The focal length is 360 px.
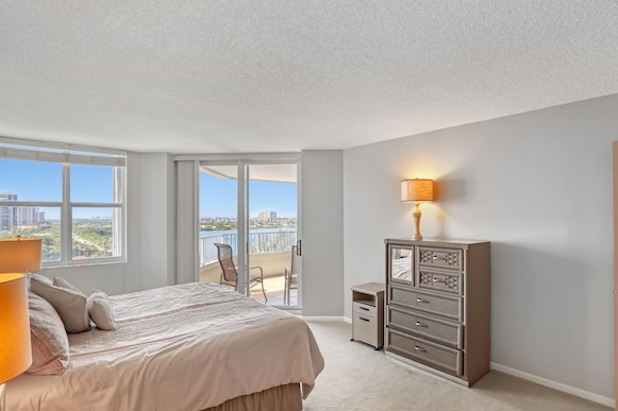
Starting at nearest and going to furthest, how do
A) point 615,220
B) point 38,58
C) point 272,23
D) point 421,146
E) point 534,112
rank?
point 272,23 < point 38,58 < point 615,220 < point 534,112 < point 421,146

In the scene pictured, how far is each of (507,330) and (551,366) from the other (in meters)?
0.43

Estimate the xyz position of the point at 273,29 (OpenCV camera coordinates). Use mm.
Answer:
(-179, -907, 1847)

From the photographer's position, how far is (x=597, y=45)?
1.96 meters

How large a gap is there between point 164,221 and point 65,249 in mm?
1310

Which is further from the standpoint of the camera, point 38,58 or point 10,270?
point 10,270

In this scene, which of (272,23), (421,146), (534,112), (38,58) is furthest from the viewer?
(421,146)

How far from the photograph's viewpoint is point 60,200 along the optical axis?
5138mm

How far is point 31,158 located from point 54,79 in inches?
114

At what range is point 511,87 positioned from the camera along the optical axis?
2.66 metres

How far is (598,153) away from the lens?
2.90 m

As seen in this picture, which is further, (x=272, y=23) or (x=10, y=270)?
(x=10, y=270)

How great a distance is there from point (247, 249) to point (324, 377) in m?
2.70

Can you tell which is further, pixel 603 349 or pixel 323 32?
pixel 603 349

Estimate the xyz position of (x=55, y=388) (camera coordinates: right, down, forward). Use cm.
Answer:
(-136, 98, 201)

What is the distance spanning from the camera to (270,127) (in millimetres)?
4011

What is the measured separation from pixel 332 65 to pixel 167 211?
4.24 m

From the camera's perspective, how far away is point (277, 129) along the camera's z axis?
13.3ft

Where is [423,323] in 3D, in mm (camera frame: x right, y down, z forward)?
(1147, 1174, 3593)

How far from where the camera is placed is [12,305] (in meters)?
1.45

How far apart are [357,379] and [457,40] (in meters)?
2.95

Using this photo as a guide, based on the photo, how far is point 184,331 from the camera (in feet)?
8.80

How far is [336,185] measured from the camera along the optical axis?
5269 millimetres
